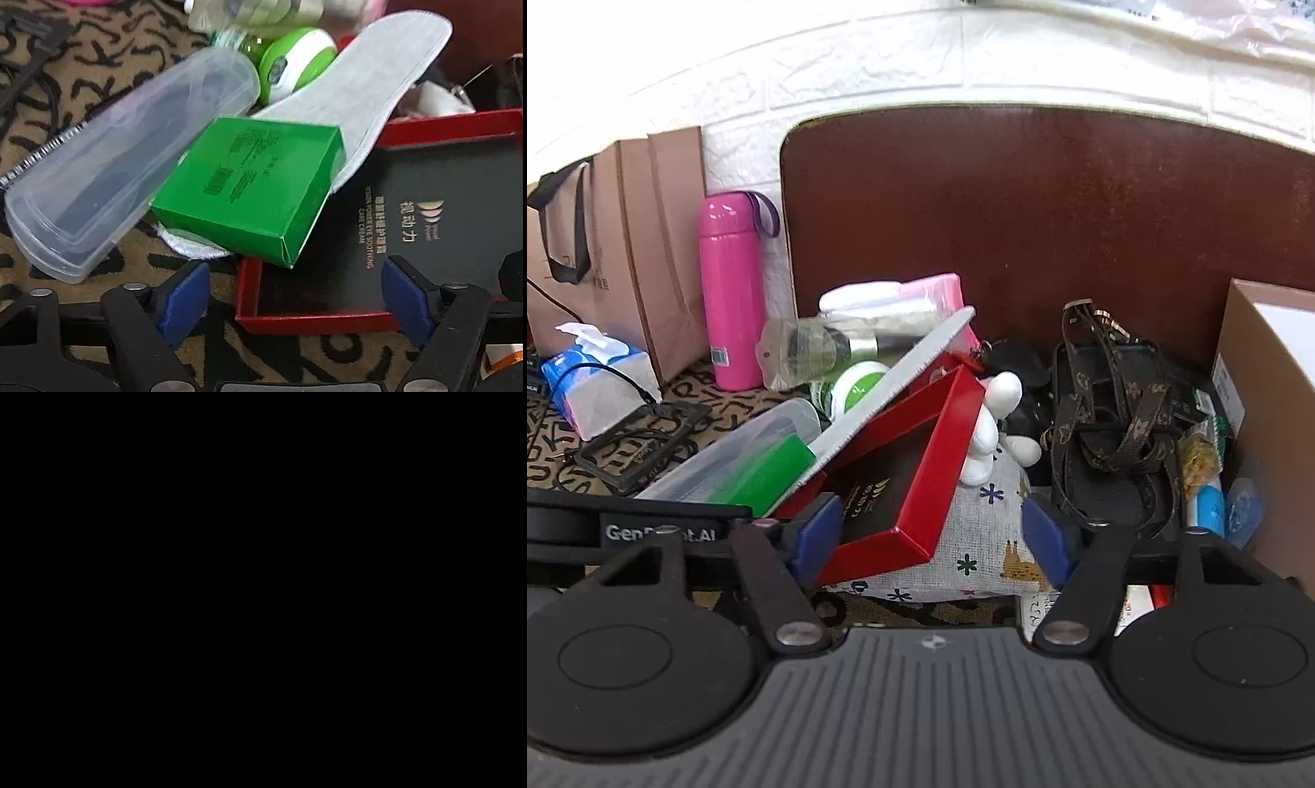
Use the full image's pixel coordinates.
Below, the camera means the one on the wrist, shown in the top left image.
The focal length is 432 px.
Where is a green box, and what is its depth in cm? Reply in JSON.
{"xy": [250, 189], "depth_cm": 16.2}
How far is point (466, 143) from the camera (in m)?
0.20
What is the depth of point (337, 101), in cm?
22.6
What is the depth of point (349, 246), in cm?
18.4
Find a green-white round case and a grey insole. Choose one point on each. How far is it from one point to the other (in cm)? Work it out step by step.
Green-white round case: at (298, 57), depth ≈ 24.3 cm
Grey insole: at (362, 90), depth ≈ 22.9 cm
Difference across the image ≈ 4.1 cm
Depth difference = 24.3 - 22.9 = 1.4 cm
Straight-line distance = √(difference across the image² + depth difference²) = √(4.1² + 1.4²) = 4.3 cm
